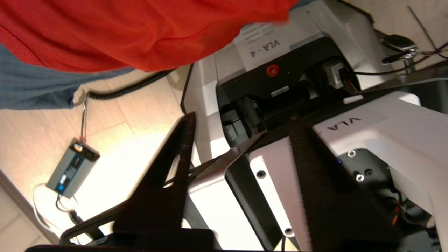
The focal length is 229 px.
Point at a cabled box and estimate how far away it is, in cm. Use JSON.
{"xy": [72, 168], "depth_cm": 88.1}
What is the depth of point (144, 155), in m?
0.900
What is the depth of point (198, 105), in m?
0.525
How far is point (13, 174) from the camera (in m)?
0.941
